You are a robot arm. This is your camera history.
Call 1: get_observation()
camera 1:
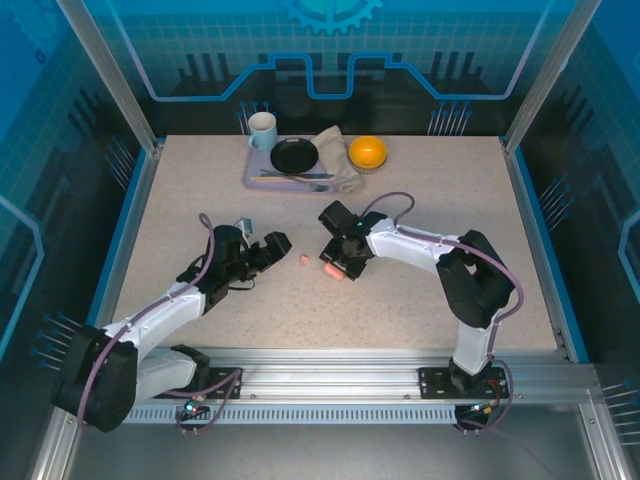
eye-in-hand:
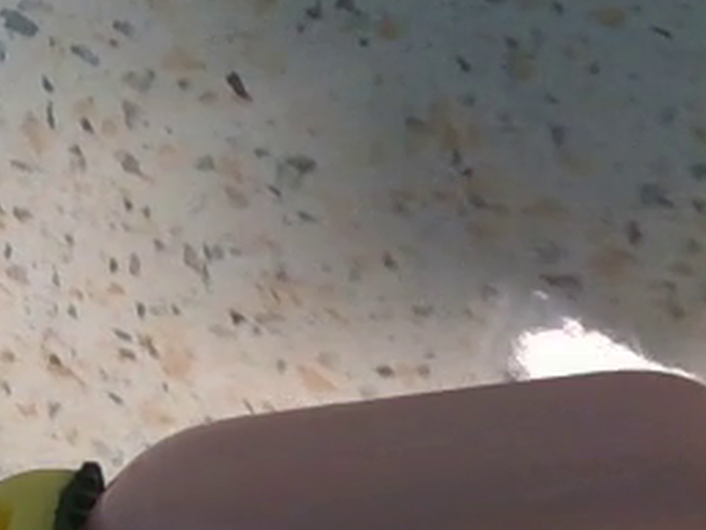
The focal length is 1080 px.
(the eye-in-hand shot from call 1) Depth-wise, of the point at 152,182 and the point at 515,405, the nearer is the point at 515,405.
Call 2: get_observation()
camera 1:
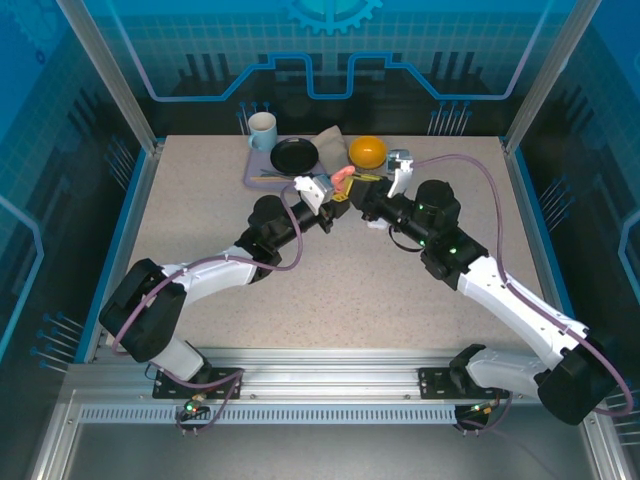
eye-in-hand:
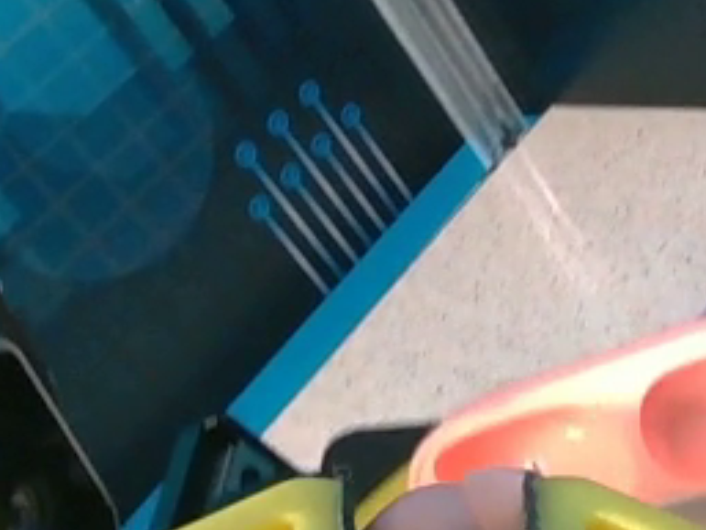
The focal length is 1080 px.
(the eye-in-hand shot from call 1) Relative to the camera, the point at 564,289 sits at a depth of 4.8 inches.
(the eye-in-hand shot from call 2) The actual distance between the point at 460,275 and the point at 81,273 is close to 10.5 inches.
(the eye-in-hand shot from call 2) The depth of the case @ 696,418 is 4.9 inches.
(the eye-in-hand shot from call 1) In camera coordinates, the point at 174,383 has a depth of 6.0 inches.
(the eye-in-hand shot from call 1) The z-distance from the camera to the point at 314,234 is 5.2 inches.
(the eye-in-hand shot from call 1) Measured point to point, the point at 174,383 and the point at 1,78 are 1.9 inches apart.
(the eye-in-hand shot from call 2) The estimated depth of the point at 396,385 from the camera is 28.6 inches.
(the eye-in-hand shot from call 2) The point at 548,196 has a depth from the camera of 31.3 inches.
